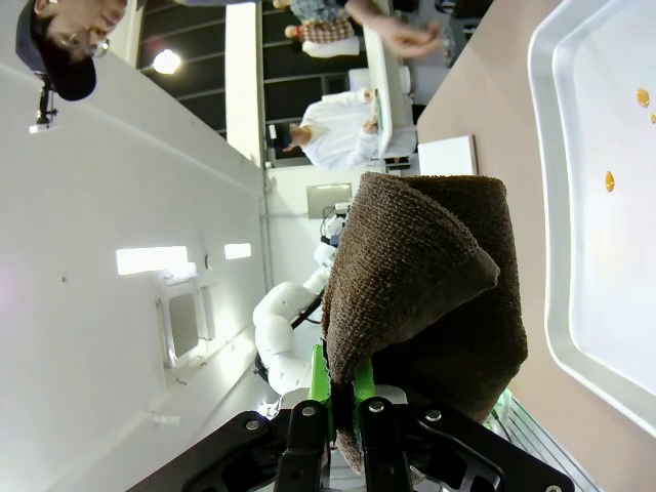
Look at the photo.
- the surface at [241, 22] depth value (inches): 225.2
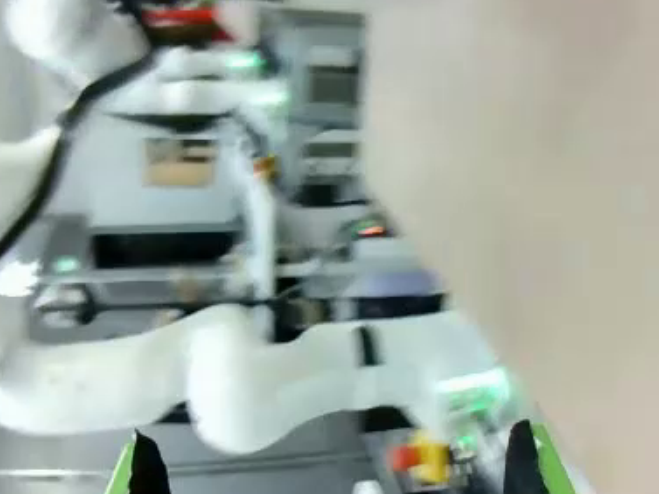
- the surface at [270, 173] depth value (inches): 92.4
